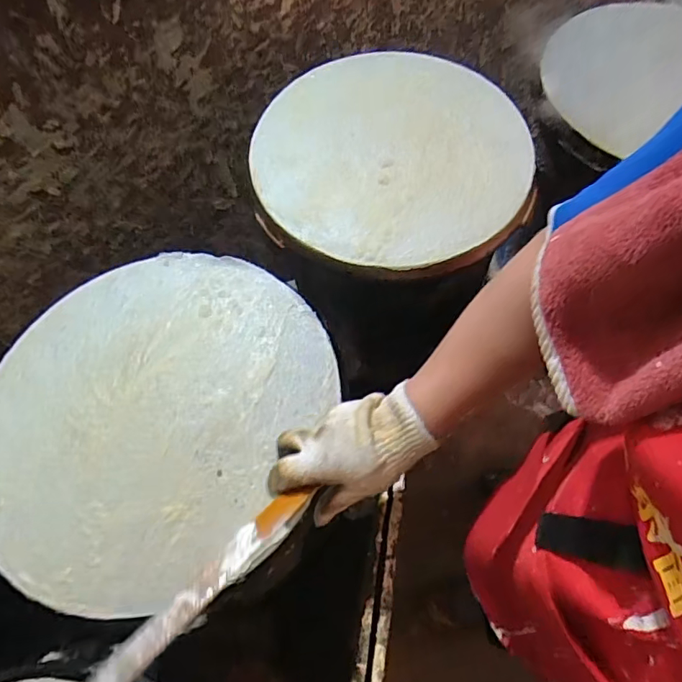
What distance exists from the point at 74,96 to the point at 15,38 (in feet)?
0.362

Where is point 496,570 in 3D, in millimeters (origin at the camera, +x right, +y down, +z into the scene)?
(205, 299, 662)

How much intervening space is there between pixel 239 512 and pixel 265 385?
13.0 cm

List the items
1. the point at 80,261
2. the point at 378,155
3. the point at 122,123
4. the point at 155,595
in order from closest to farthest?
the point at 155,595 < the point at 378,155 < the point at 122,123 < the point at 80,261

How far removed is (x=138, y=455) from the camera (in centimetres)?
53.6

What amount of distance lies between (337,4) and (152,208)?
57.2 centimetres

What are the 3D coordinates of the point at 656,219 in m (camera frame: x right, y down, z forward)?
(0.144, -0.055, 0.215)

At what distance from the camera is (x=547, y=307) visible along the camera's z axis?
0.297 m

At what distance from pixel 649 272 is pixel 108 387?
1.751 feet

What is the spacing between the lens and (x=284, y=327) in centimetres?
59.7

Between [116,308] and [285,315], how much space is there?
0.649 feet

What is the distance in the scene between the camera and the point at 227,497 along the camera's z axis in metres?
0.518

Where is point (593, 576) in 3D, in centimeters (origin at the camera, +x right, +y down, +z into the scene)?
(20.6, 19.1, 40.5)

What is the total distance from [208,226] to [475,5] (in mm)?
759

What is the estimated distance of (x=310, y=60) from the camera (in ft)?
3.081

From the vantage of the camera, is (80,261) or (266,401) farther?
(80,261)

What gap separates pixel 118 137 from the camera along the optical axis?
0.936 m

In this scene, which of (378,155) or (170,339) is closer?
(170,339)

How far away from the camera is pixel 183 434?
0.541 m

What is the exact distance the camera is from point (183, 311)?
0.608m

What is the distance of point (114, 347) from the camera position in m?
0.589

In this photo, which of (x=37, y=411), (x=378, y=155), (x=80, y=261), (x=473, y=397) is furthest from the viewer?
(x=80, y=261)

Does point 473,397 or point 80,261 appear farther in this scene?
point 80,261
